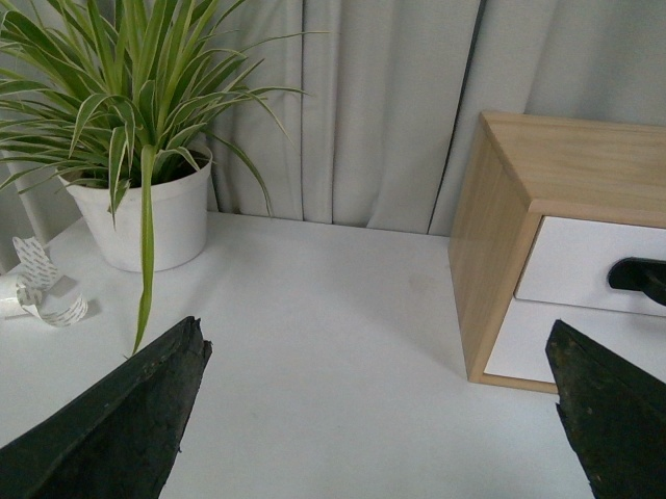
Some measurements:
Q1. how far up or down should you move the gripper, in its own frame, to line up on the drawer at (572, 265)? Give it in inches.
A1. down 4.0in

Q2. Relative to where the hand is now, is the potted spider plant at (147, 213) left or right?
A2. left

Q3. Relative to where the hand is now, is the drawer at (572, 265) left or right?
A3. right

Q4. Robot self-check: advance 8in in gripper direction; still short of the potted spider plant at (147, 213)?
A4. yes

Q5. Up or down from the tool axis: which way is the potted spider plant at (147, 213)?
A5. down

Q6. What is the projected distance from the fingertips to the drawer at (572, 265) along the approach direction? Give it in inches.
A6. about 7.7in

